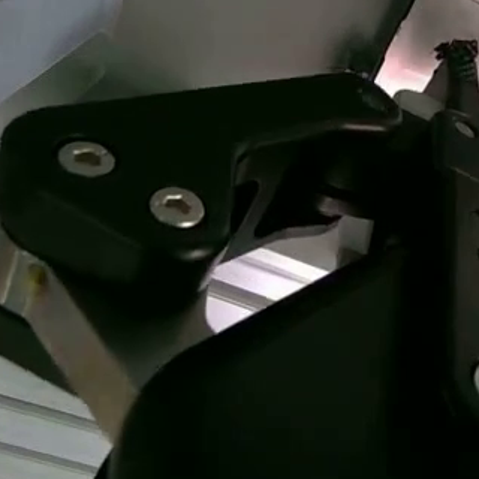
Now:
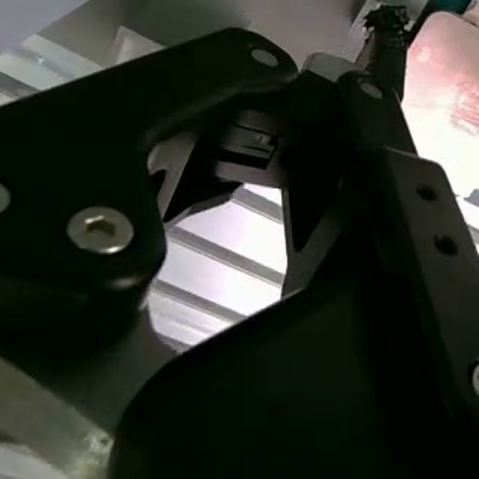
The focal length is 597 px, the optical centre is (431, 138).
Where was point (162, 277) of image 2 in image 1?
hidden
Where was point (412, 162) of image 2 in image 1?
on the gripper
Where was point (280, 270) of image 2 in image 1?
hidden
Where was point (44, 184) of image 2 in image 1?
on the gripper
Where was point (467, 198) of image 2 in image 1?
out of view
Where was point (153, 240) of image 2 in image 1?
on the gripper
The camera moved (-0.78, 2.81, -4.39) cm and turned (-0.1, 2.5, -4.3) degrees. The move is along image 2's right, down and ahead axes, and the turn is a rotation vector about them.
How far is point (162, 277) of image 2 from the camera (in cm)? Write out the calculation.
In image 1: hidden, so can't triangulate
Depth ≈ 31.2 cm
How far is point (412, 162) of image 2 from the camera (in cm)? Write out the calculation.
In image 1: it moves with the camera, so can't triangulate
Depth ≈ 9.2 cm
